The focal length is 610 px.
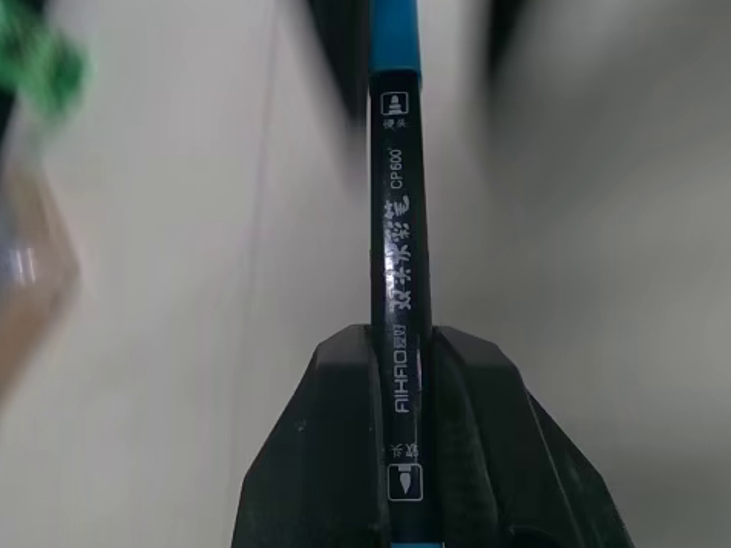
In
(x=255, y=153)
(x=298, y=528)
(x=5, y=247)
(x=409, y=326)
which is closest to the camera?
(x=298, y=528)

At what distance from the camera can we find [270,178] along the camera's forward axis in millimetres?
270

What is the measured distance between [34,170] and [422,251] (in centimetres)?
46.3

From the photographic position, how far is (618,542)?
5.9 cm

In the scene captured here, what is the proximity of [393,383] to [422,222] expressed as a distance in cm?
2.9

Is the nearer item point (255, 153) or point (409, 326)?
point (409, 326)

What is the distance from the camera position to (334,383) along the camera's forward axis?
7.5 cm

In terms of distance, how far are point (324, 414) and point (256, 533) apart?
1.6cm

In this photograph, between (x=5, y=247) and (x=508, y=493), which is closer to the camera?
(x=508, y=493)

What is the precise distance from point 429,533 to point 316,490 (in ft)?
0.080

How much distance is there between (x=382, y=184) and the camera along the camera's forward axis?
104mm

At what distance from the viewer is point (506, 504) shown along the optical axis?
0.060m

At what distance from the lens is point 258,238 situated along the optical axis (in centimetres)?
25.9

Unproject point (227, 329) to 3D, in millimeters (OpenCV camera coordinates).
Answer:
(-57, 23, 250)

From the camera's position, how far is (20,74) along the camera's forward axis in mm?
459

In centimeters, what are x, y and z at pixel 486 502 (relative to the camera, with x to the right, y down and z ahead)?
(1.2, 2.4, 6.2)

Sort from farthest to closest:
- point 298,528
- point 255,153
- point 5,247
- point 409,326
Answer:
1. point 5,247
2. point 255,153
3. point 409,326
4. point 298,528

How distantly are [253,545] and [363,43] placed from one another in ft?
0.314

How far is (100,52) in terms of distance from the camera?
493mm

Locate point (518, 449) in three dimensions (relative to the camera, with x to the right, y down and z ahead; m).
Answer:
(0.017, 0.019, 0.065)

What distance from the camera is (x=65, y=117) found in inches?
19.30

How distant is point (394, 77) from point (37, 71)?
0.454 m

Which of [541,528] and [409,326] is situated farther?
[409,326]
